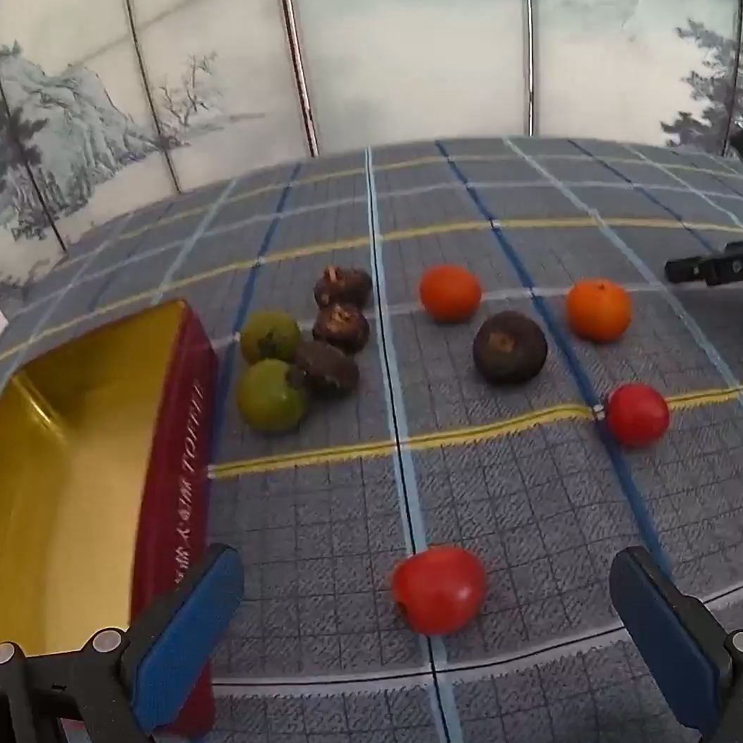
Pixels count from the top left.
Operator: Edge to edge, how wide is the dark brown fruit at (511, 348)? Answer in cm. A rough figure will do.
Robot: 4 cm
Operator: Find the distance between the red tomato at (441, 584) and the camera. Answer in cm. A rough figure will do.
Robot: 15 cm
